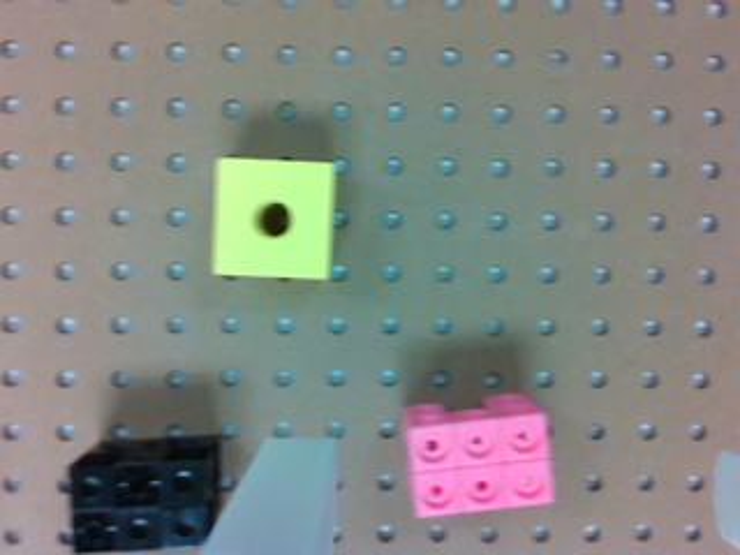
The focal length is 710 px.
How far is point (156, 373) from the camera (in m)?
0.338
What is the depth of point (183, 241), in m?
0.335
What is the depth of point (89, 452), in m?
0.321
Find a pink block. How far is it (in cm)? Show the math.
Location: (530, 486)
Edge pixels: (507, 483), (551, 483)
Size in the image = 551 − 507 = 44 px
Physical size ≈ 1.9 cm
Depth = focal length × physical size ÷ size in the image = 710 × 1.9 ÷ 44 = 30.7 cm
